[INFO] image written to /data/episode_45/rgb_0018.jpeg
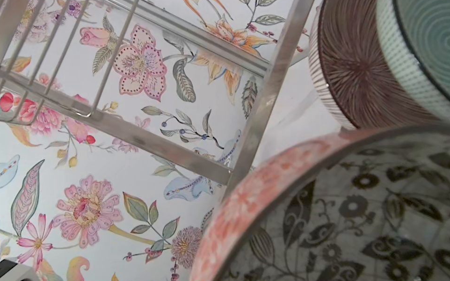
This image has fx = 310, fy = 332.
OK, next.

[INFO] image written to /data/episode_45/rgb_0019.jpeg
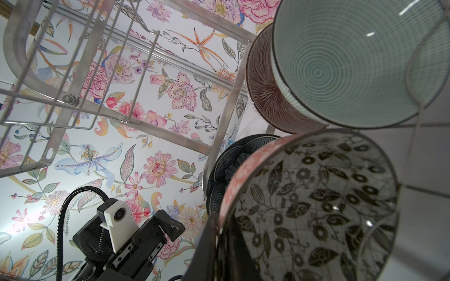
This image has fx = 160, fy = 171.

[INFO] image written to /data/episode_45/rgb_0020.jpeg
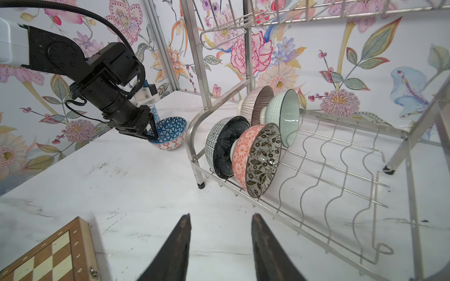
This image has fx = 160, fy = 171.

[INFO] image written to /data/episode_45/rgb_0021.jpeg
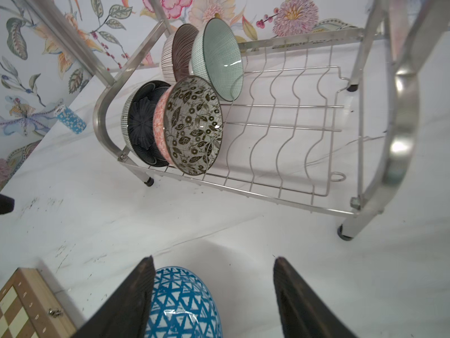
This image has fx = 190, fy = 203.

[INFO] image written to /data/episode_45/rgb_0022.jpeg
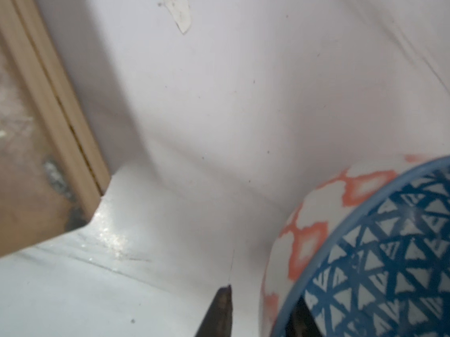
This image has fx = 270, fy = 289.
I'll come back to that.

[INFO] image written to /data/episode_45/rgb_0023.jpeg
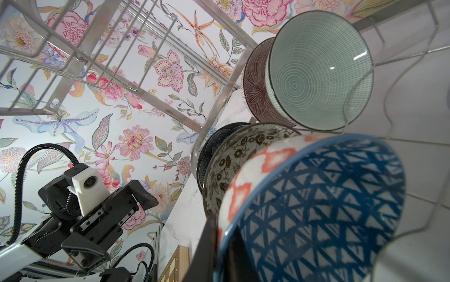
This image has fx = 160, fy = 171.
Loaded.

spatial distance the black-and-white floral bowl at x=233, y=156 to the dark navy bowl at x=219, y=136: 3.5 cm
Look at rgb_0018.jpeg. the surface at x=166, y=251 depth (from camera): 75.3 cm
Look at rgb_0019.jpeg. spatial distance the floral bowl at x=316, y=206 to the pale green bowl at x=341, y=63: 11.8 cm
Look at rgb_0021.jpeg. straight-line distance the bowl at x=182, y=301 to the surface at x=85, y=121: 56.3 cm
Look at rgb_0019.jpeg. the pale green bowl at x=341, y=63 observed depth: 13.8 cm
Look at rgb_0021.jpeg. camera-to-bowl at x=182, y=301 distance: 16.7 cm
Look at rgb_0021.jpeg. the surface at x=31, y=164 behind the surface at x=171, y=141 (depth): 23.1 cm
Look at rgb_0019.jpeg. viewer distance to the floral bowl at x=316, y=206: 12.7 cm
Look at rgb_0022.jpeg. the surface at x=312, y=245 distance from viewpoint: 7.1 cm
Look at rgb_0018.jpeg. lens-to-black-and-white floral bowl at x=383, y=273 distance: 14.0 cm
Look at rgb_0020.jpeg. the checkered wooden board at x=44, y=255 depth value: 26.8 cm
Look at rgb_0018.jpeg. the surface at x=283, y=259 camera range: 13.3 cm
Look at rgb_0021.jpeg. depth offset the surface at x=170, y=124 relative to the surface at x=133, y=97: 3.5 cm
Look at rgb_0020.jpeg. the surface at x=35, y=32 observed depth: 21.9 cm
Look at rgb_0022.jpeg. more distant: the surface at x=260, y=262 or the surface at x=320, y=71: the surface at x=260, y=262
